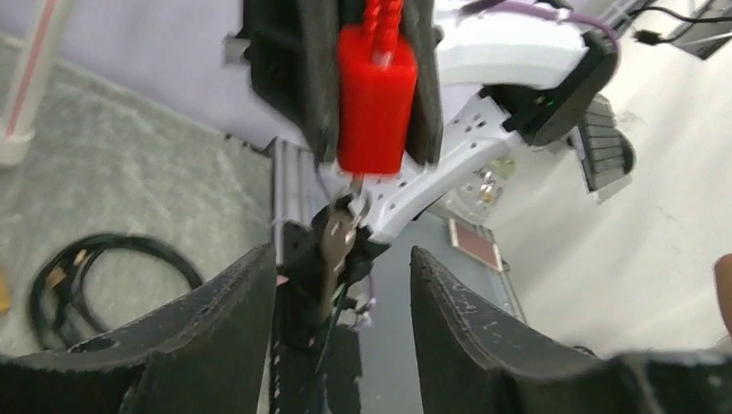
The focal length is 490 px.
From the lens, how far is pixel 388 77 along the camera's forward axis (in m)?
0.113

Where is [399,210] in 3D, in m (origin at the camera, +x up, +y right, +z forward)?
(-0.004, 0.038, 0.551)

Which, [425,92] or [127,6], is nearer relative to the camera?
[425,92]

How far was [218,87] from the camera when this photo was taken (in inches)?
29.47

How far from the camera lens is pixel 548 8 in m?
0.412

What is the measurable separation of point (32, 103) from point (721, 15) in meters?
0.791

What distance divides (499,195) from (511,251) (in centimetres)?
45.7

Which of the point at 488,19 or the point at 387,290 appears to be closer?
the point at 488,19

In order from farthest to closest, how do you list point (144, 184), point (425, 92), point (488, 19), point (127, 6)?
point (127, 6) > point (144, 184) > point (488, 19) > point (425, 92)

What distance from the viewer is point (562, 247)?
5.104ft

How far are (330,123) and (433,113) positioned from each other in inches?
1.04

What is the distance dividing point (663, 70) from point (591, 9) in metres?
0.478

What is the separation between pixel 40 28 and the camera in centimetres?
39.0

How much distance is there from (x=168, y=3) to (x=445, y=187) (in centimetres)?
44.8

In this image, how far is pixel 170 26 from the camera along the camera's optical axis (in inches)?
26.37

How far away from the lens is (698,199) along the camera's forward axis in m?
1.496

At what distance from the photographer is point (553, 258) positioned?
5.201 ft

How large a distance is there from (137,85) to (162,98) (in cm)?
4.0

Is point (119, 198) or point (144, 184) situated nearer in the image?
point (119, 198)

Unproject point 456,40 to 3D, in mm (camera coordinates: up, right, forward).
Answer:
(119, 64, 345)

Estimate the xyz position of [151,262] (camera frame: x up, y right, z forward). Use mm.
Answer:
(-61, -234, 531)

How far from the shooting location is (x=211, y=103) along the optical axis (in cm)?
76.6

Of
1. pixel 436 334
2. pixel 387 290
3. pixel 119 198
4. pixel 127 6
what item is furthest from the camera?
pixel 387 290
